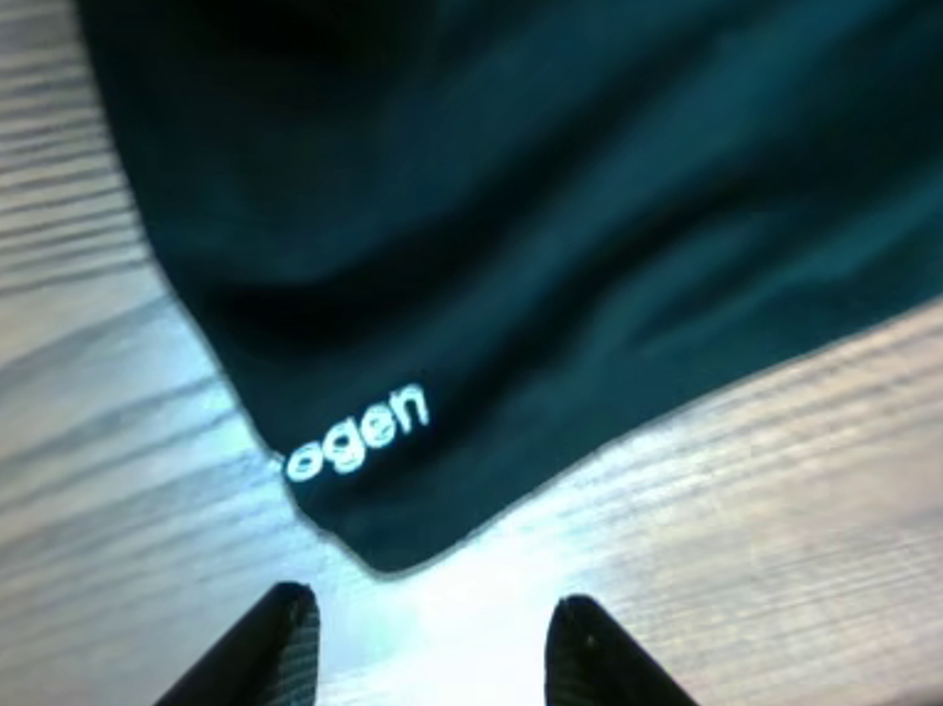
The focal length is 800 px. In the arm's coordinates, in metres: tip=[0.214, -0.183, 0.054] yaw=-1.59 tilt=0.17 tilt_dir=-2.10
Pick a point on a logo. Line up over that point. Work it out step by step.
Logo: at (368, 434)
Spot straight below the gripper: (384, 355)
Error right in the image ~ -0.004 m
Error up in the image ~ -0.020 m
Image right, in the arm's axes = (cos(yaw), sin(yaw)) = (cos(-1.59), sin(-1.59)) = (-0.019, -1.000)
Image up, in the arm's axes = (-sin(yaw), cos(yaw)) = (1.000, -0.019)
Move = error right * image right + error up * image up = -0.004 * (-0.019, -1.000) + (-0.020) * (1.000, -0.019) = (-0.020, 0.004) m
Target = tip + move = (0.214, -0.183) + (-0.020, 0.004) = (0.194, -0.179) m
Length of the move = sqrt((-0.020)**2 + 0.004**2) = 0.02040 m
Already lined up (within 0.02 m)? 0.02040 >= 0.02, so no
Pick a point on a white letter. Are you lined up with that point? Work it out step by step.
White letter: at (306, 461)
Spot straight below the gripper: (384, 355)
Error right in the image ~ -0.015 m
Error up in the image ~ -0.026 m
Image right, in the arm's axes = (cos(yaw), sin(yaw)) = (cos(-1.59), sin(-1.59)) = (-0.019, -1.000)
Image up, in the arm's axes = (-sin(yaw), cos(yaw)) = (1.000, -0.019)
Move = error right * image right + error up * image up = -0.015 * (-0.019, -1.000) + (-0.026) * (1.000, -0.019) = (-0.026, 0.015) m
Target = tip + move = (0.214, -0.183) + (-0.026, 0.015) = (0.188, -0.168) m
Length of the move = sqrt((-0.026)**2 + 0.015**2) = 0.030 m
Lined up (within 0.02 m)? 0.030 >= 0.02, so no
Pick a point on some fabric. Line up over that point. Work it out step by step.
Fabric: at (565, 146)
Spot straight below the gripper: (384, 355)
Error right in the image ~ 0.030 m
Error up in the image ~ 0.039 m
Image right, in the arm's axes = (cos(yaw), sin(yaw)) = (cos(-1.59), sin(-1.59)) = (-0.019, -1.000)
Image up, in the arm's axes = (-sin(yaw), cos(yaw)) = (1.000, -0.019)
Move = error right * image right + error up * image up = 0.030 * (-0.019, -1.000) + 0.039 * (1.000, -0.019) = (0.038, -0.031) m
Target = tip + move = (0.214, -0.183) + (0.038, -0.031) = (0.252, -0.214) m
Length of the move = sqrt(0.038**2 + (-0.031)**2) = 0.049 m
Already lined up (within 0.02 m)? 0.049 >= 0.02, so no
